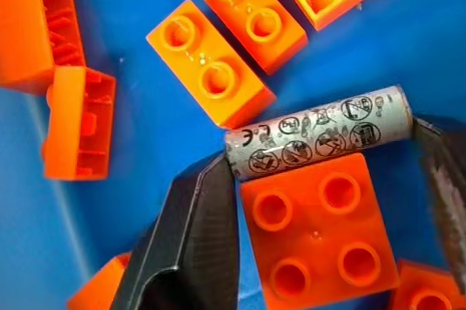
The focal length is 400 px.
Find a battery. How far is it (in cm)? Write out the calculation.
Location: (318, 132)
Endpoints: (229, 157), (410, 109)
Span in pixels = √((410 - 229)² + (157 - 109)²) = 187 px
Real span ≈ 4.7 cm
Depth = focal length × real span / span in pixels = 400 × 4.7 / 187 = 10.1 cm
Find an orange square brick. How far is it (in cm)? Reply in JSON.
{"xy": [316, 229], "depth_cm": 9.2}
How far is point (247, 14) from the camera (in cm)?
11.0
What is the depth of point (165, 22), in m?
0.108
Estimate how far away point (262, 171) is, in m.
0.102
